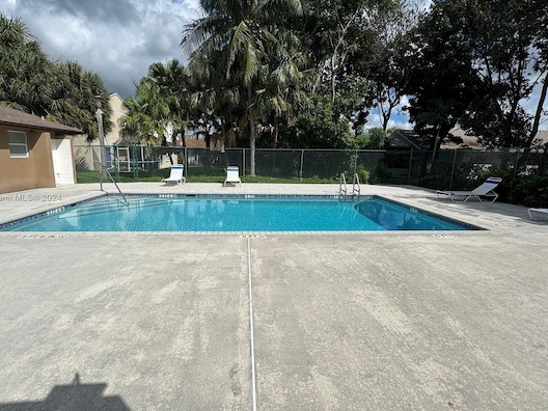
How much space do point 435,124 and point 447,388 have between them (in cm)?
1919

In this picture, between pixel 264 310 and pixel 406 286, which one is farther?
pixel 406 286

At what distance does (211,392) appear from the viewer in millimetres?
1799

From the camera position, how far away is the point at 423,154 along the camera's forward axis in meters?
14.8

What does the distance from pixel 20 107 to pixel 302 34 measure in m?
15.6

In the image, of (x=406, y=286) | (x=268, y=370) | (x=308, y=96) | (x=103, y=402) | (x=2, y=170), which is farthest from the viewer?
(x=308, y=96)

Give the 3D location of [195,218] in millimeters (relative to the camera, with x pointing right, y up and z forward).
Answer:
(-2321, -374, 8282)

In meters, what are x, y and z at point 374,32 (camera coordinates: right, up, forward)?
(6.13, 10.69, 17.66)

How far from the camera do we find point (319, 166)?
14.9 meters

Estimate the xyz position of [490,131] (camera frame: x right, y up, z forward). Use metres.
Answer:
(11.60, 4.02, 15.87)

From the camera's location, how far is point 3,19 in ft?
44.3

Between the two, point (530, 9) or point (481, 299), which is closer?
point (481, 299)

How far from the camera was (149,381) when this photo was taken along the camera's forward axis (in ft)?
6.08

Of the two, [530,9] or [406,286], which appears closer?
[406,286]

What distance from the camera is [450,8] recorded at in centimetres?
1452

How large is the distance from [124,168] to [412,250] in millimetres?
18915

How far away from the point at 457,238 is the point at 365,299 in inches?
131

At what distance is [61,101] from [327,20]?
15545 millimetres

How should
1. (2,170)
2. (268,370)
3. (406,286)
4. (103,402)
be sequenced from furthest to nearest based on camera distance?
1. (2,170)
2. (406,286)
3. (268,370)
4. (103,402)

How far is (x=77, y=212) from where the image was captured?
8.05m

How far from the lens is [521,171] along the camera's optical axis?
10.1 metres

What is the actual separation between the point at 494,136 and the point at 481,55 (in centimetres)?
425

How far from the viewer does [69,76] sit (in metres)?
15.0
